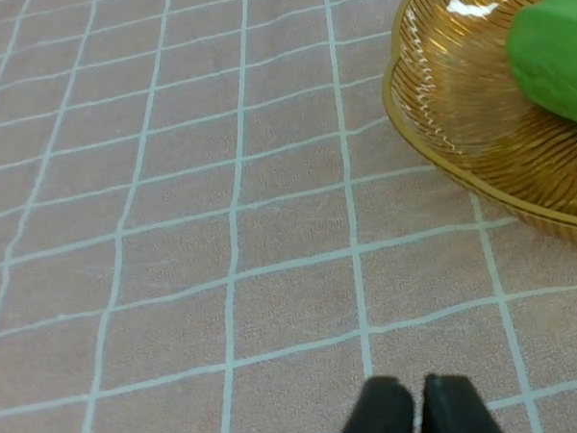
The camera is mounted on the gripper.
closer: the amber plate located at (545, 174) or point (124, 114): The amber plate located at (545, 174)
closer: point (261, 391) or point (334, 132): Point (261, 391)
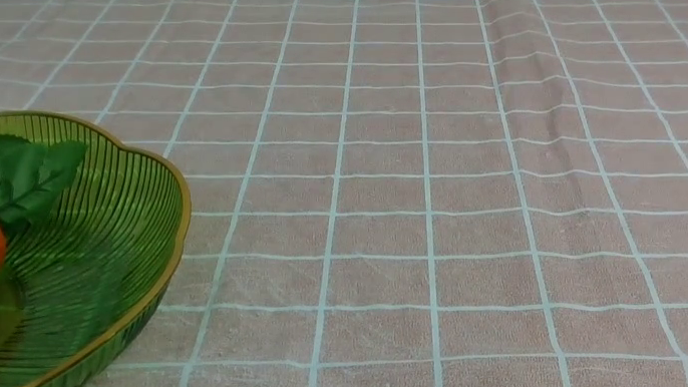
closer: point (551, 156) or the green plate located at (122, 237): The green plate located at (122, 237)
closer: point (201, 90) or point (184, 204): Point (184, 204)
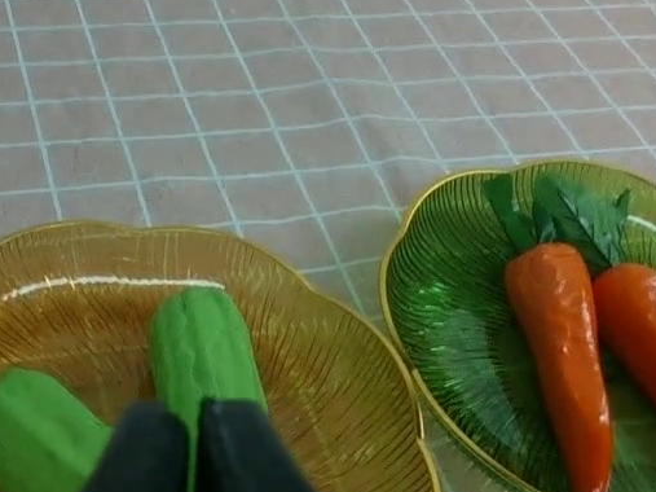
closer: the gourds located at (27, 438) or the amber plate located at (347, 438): The gourds
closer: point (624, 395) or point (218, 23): Point (624, 395)
